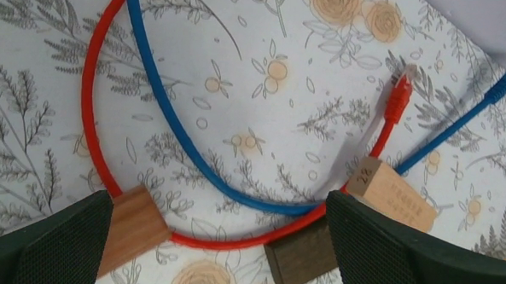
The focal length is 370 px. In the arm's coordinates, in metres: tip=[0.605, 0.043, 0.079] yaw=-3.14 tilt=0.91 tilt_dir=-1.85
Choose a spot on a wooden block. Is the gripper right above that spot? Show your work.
Wooden block: pixel (299, 254)
Spot straight below the gripper: (184, 180)
Error right in the picture ≈ 0.065 m
Error up in the picture ≈ -0.045 m
Picture right, in the arm's axes = (cos(yaw), sin(yaw)) = (cos(-3.14), sin(-3.14)) = (-1.000, -0.002)
Picture up, in the arm's axes = (-sin(yaw), cos(yaw)) = (0.002, -1.000)
Move = error right · picture right + error up · picture up = 0.065 · (-1.000, -0.002) + (-0.045) · (0.002, -1.000) = (-0.065, 0.045) m
Target = tip + move = (0.605, 0.043) + (-0.065, 0.045) = (0.540, 0.088) m
Distance to move = √((-0.065)² + 0.045²) = 0.079 m
Lined up (within 0.02 m)? 0.079 ≥ 0.02, so no
